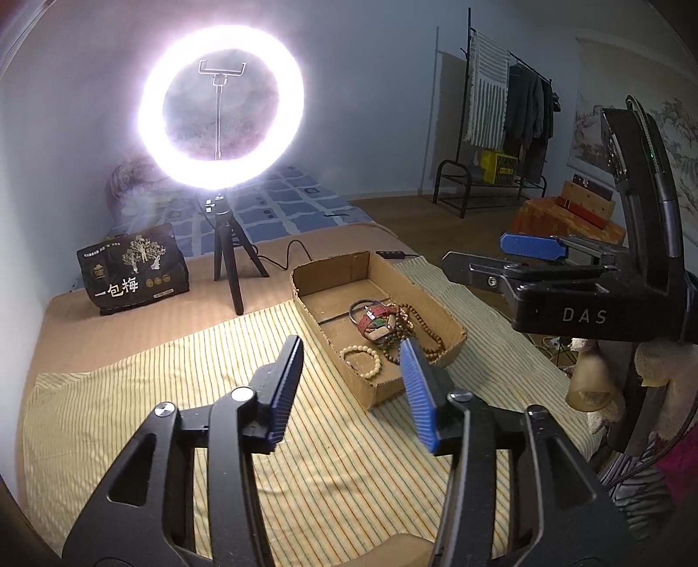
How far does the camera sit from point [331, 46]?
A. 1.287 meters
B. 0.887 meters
A.
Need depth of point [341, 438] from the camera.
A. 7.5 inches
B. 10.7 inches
B.
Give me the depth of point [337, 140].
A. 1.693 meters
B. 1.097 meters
A.
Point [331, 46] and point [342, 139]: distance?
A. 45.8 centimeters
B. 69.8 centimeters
B.
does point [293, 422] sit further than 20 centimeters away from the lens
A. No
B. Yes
B.
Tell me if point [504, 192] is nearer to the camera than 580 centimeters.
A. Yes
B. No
A.
